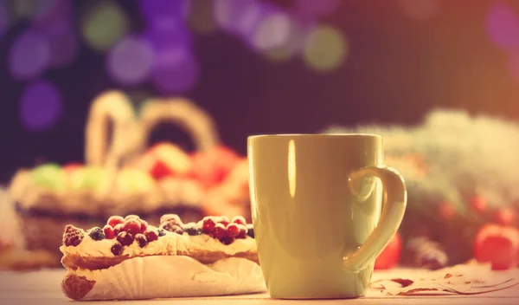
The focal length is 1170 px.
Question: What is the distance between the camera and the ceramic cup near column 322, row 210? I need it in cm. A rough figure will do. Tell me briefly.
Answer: About 75 cm from the camera.

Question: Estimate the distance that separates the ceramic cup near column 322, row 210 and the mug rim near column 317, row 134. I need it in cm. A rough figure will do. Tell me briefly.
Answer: Best guess: 5 cm.

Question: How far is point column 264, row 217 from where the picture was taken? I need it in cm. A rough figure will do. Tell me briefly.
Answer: 77 cm, roughly.

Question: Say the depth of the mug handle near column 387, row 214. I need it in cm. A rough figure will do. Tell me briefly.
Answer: 73 cm.

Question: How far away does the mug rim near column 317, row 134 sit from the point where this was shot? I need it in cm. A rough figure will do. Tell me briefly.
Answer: Close to 75 cm.

